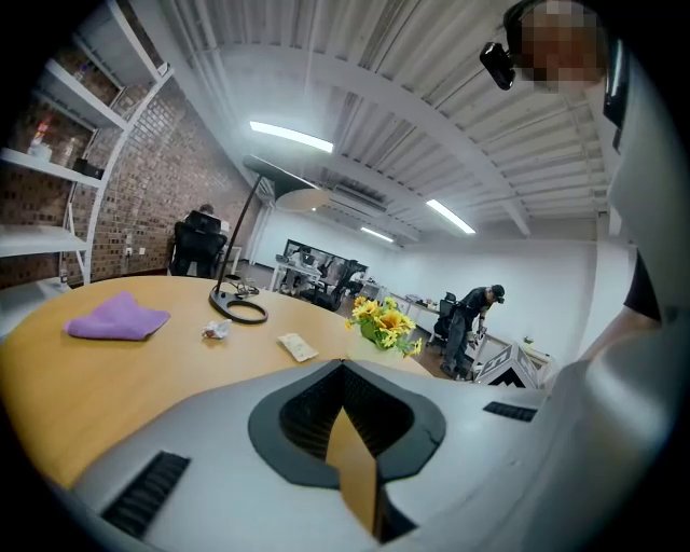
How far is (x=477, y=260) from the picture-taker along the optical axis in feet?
10.316

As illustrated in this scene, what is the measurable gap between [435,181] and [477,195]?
0.811 metres

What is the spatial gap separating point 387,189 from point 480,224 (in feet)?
7.827

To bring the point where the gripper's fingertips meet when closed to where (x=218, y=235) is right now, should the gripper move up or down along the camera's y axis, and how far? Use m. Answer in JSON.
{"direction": "up", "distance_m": 0.445}

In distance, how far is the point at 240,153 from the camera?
106.03 inches

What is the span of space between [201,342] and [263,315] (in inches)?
9.33

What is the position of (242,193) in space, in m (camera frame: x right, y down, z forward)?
(-2.745, -2.256, 3.751)

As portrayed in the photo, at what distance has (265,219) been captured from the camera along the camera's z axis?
5.100 m

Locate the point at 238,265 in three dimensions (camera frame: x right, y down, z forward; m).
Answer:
(-3.247, -0.343, 4.587)

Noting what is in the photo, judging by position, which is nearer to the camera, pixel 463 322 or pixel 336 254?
pixel 463 322

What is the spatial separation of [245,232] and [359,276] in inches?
172.28

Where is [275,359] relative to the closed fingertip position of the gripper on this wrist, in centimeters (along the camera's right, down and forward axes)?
(-15.5, 12.5, 20.7)

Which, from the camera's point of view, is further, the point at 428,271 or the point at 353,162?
the point at 428,271

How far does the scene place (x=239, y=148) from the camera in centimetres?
253.8

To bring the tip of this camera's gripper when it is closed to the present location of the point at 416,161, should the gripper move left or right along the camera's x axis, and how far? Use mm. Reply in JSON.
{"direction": "right", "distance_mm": 1153}

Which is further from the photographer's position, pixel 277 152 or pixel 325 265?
pixel 325 265

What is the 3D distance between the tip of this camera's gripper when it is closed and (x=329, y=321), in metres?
0.571

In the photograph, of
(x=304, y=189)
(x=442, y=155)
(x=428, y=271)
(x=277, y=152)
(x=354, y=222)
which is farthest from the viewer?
(x=354, y=222)

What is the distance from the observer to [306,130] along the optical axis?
7.159 ft

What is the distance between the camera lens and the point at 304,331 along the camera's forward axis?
504 millimetres

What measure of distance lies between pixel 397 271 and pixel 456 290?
8.922 feet

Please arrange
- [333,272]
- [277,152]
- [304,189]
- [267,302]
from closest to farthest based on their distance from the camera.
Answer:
[304,189] < [267,302] < [277,152] < [333,272]

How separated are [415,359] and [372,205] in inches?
137.05

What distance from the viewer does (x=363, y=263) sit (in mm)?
5979

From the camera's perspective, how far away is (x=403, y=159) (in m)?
2.243

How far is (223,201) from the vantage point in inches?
118.66

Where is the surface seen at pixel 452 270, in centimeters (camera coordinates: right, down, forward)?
(278.8, -17.3, 377.5)
